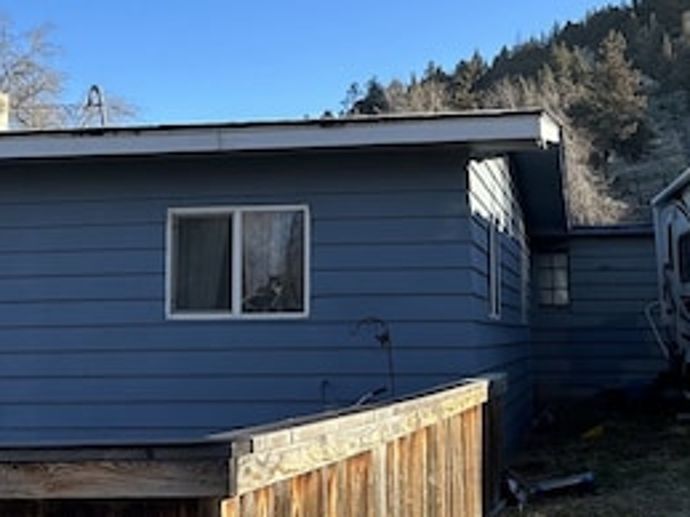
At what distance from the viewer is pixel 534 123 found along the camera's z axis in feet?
23.0

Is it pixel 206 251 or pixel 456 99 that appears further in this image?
pixel 456 99

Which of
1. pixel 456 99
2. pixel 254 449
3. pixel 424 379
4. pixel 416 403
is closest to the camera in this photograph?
pixel 254 449

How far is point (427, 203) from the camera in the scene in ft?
24.2

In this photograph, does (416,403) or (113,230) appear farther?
(113,230)

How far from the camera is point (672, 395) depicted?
1147cm

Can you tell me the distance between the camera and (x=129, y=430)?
7.71m

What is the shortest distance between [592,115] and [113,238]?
25.9m

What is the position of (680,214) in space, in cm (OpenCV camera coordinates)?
(372, -48, 1031)

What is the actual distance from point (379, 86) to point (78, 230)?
93.3 feet

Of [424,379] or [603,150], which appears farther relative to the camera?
[603,150]

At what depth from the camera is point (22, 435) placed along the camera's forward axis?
312 inches

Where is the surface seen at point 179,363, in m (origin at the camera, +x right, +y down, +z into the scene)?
(-1.33, 0.85, 7.65)

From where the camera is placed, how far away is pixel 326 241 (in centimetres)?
752

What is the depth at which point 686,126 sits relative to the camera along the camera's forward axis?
33132 millimetres

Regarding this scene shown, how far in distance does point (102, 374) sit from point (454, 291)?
9.68 ft

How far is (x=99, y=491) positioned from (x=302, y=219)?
5356 millimetres

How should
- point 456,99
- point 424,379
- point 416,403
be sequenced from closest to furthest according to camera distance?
point 416,403, point 424,379, point 456,99

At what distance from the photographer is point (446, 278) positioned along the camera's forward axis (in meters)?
7.33

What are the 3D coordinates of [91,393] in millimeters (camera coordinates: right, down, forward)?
(-2068, 1106, 7789)

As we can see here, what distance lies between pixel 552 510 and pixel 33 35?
2979cm

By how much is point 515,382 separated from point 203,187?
165 inches

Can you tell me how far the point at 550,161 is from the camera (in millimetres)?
9892
